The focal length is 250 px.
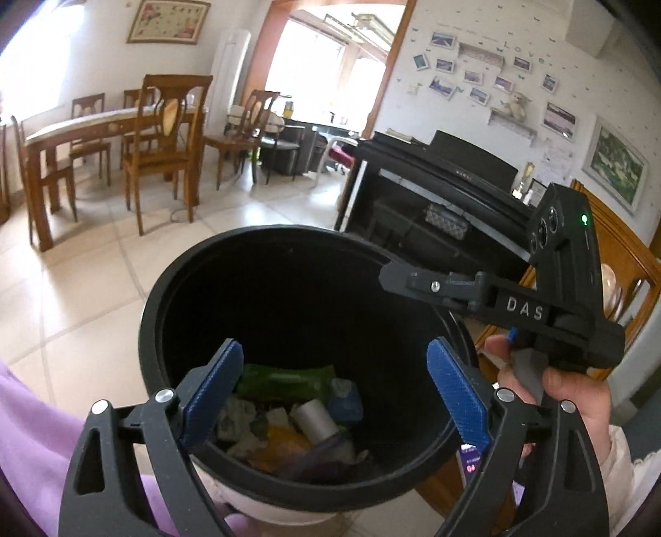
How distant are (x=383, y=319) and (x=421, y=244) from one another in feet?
3.630

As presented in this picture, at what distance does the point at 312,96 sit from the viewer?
3288mm

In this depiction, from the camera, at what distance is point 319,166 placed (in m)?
2.656

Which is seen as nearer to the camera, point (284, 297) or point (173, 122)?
point (284, 297)

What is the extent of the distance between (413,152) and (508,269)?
0.907 meters

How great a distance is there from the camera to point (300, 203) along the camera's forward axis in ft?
7.256

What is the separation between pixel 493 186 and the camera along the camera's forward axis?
1.187 meters

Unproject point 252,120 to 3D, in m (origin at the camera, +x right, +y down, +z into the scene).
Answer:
(-0.773, -1.528, 2.069)

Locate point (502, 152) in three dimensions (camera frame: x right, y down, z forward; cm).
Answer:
(123.8, -89.9, 137.8)

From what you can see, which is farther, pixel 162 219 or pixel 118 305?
pixel 162 219

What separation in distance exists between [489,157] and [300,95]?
307.9 centimetres

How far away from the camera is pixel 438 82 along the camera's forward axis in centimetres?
138.5

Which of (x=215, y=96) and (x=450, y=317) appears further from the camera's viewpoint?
(x=215, y=96)

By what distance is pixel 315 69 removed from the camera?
2990mm

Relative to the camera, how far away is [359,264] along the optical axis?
246 millimetres

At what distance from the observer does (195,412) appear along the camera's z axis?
0.064 m

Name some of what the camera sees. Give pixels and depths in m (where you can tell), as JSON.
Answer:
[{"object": "white roll", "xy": [316, 421]}, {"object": "green wrapper", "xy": [285, 378]}, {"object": "pale tiled floor", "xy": [83, 289]}, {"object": "round black trash bin", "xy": [265, 264], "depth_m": 0.238}]

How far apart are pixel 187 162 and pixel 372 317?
1.649 metres
